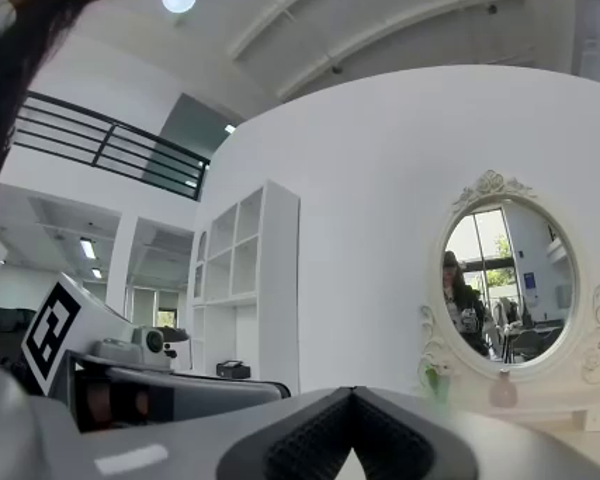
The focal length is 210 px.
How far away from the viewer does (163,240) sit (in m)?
3.368

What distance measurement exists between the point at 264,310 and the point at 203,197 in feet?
8.978

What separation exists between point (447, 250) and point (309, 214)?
0.789m

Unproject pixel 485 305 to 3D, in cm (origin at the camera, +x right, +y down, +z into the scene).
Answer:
(58.0, 18.7, 48.5)

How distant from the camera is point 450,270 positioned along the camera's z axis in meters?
0.597

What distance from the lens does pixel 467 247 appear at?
582 mm

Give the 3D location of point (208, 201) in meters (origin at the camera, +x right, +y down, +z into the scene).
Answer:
(-1.204, -0.524, 2.870)

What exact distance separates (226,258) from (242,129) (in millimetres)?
2121

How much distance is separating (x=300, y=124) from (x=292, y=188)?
2.102 ft

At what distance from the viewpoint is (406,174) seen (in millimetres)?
839

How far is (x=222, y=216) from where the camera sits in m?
1.562

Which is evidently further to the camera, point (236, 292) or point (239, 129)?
point (239, 129)

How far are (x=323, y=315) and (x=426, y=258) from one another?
0.541 meters

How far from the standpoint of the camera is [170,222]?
3007 millimetres

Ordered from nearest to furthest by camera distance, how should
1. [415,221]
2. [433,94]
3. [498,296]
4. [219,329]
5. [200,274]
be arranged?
[498,296]
[415,221]
[433,94]
[219,329]
[200,274]

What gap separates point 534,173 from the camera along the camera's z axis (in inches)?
17.65

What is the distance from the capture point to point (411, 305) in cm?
66.0

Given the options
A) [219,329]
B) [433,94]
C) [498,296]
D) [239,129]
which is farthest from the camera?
[239,129]

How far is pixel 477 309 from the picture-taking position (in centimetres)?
49.9

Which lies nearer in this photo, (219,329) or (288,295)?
(288,295)

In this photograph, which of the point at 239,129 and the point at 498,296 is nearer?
the point at 498,296

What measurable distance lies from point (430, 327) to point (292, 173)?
130.0cm

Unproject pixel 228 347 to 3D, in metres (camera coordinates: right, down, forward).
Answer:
(-0.547, 0.744, 1.422)
